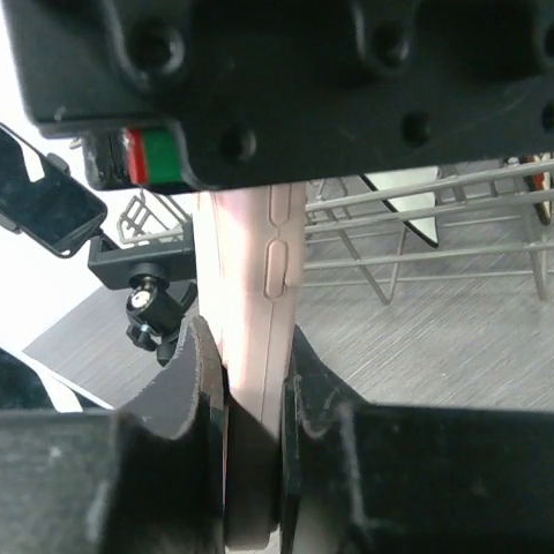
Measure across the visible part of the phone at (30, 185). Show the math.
Actual span ≈ 7.4 cm
Endpoints: (6, 218), (50, 160)
Span in the image = √((50 - 6)² + (218 - 160)²) = 73 px
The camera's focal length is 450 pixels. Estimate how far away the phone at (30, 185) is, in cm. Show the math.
Distance from the camera = focal length · actual span / span in the image = 450 · 7.4 / 73 = 45.6 cm
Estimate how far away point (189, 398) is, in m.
0.085
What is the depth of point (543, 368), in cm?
30.2
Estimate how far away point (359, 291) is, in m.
0.429
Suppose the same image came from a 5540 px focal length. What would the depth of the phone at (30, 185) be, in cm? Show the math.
Distance from the camera = focal length · actual span / span in the image = 5540 · 7.4 / 73 = 561.6 cm
